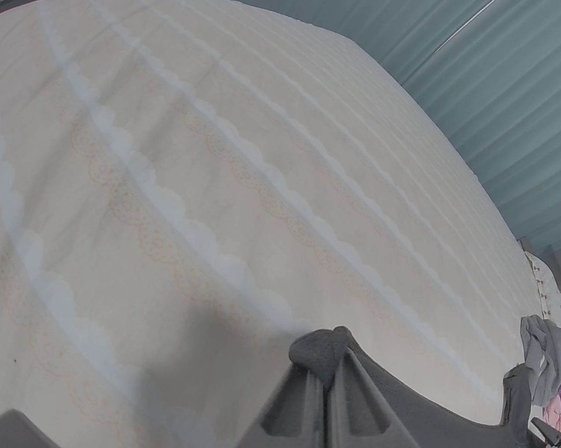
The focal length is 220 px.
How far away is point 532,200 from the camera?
2.759 feet

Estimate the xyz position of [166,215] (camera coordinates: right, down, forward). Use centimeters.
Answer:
(-6.6, -0.5, 12.8)

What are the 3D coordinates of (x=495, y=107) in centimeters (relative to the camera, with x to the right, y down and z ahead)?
(110.6, -66.2, 77.8)

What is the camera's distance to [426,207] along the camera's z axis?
29.4 centimetres

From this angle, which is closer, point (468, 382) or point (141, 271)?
point (141, 271)

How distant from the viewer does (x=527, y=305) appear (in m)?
0.41

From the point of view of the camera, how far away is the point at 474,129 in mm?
909

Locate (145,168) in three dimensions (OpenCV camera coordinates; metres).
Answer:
(-0.086, -0.035, 0.134)

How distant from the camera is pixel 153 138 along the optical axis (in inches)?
5.75

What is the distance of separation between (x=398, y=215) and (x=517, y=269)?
0.75 meters

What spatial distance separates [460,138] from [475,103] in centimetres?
21.9

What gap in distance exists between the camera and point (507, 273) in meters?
0.41

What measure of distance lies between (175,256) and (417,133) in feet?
2.00

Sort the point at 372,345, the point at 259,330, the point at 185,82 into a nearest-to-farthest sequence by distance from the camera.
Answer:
1. the point at 259,330
2. the point at 372,345
3. the point at 185,82

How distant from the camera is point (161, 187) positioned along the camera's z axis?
134mm

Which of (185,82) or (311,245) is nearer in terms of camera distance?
(311,245)

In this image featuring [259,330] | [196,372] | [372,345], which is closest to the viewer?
[196,372]

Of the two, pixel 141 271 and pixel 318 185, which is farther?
pixel 318 185

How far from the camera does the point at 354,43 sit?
2.740 ft

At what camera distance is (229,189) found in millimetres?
155

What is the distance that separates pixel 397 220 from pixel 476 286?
8.14 inches

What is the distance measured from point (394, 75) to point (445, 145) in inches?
25.93

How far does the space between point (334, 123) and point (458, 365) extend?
1.083 ft
